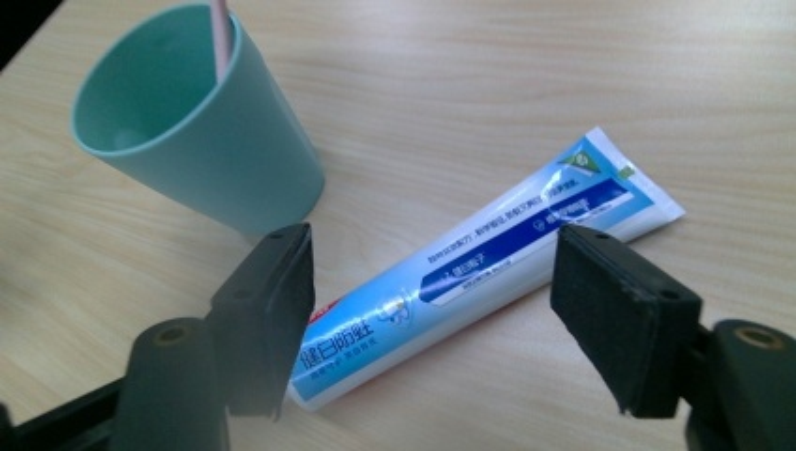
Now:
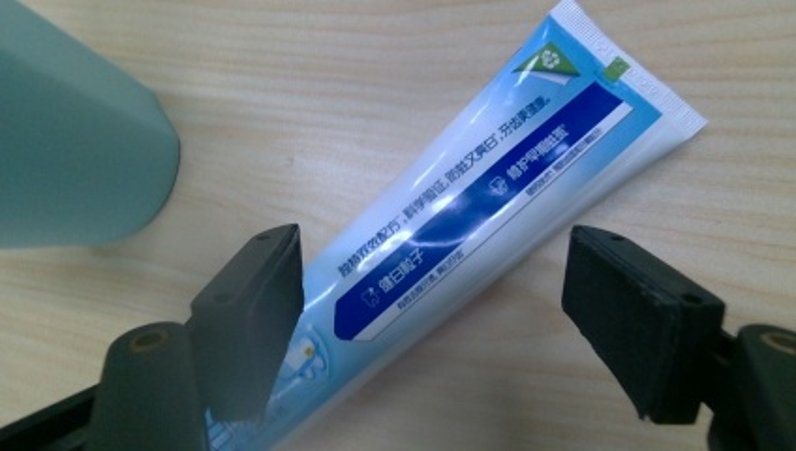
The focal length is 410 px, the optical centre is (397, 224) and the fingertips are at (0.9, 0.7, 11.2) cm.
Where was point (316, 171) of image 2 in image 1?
[414, 210]
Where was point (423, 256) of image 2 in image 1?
[484, 259]
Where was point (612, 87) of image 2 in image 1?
[622, 182]
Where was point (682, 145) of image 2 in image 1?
[668, 226]
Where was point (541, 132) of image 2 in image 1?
[571, 200]
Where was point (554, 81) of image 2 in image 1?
[583, 173]
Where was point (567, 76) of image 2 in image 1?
[592, 171]
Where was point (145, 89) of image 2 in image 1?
[310, 142]
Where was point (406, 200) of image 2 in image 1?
[478, 224]
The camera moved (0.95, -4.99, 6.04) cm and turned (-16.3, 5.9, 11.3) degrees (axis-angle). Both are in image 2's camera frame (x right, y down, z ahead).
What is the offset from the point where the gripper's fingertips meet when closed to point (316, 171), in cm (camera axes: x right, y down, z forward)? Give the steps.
Same point in image 1: (414, 210)
Lens distortion: small
Without the rotation = (414, 210) rotated by (16.3, -5.9, -11.3) degrees = (356, 90)
Disparity in y = 90 − 171 = -81 px
Pixels from centre = 90 − 224 = -134 px
Depth = (focal length × move down − pixels from centre × move ahead) ÷ disparity = (410 × (-4.99) − (-134) × 6.04) ÷ (-81) = (-2045.9 − (-809.36)) ÷ (-81) = -1236.54 ÷ (-81) = 15.3 cm
Right of the camera = (x − centre x) × depth ÷ focal length = (316 − 397) × 15.3 ÷ 410 = -3.0 cm
Down from the camera = (y − centre y) × depth ÷ focal length = (171 − 224) × 15.3 ÷ 410 = -2.0 cm
From the fingertips = (right, down, depth) − fingertips = (-3.0, -2.0, 15.3) − (0.9, 0.7, 11.2) = (-3.9, -2.7, 4.1) cm
Between the fingers? no
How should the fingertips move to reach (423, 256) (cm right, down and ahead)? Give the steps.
Same point in image 1: (484, 259)
Lens distortion: small
Without the rotation = (484, 259) rotated by (16.3, -5.9, -11.3) degrees = (436, 128)
Disparity in y = 128 − 256 = -128 px
Pixels from centre = 128 − 224 = -96 px
Depth = (focal length × move down − pixels from centre × move ahead) ÷ disparity = (410 × (-4.99) − (-96) × 6.04) ÷ (-128) = (-2045.9 − (-579.84)) ÷ (-128) = -1466.06 ÷ (-128) = 11.5 cm
Right of the camera = (x − centre x) × depth ÷ focal length = (423 − 397) × 11.5 ÷ 410 = 0.7 cm
Down from the camera = (y − centre y) × depth ÷ focal length = (256 − 224) × 11.5 ÷ 410 = 0.9 cm
From the fingertips = (right, down, depth) − fingertips = (0.7, 0.9, 11.5) − (0.9, 0.7, 11.2) = (-0.2, 0.2, 0.3) cm
Between the fingers? yes
